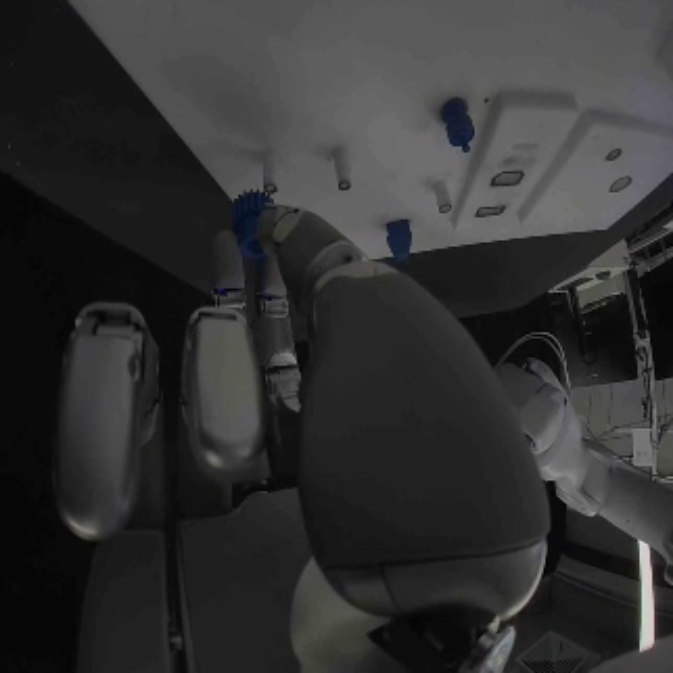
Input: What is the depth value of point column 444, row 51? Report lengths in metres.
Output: Roughly 0.090 meters.
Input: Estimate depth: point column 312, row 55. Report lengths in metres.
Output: Roughly 0.089 meters.
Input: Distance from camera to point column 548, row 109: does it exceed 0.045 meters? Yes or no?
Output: Yes.
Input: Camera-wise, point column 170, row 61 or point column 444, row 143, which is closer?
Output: Point column 170, row 61.
